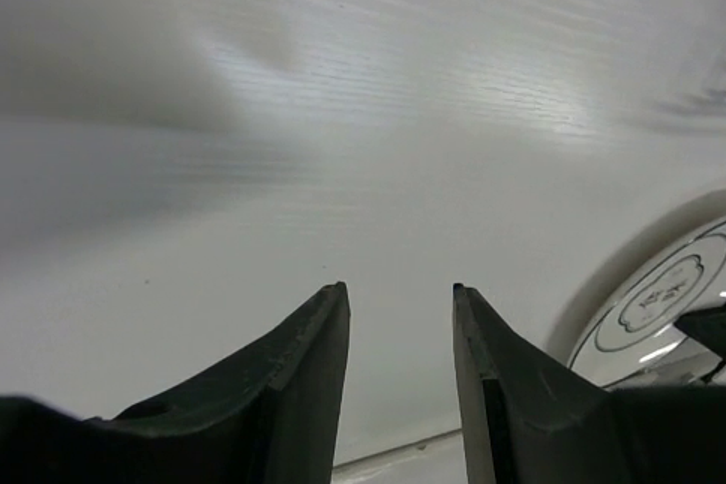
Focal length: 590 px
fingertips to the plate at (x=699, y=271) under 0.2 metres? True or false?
False.
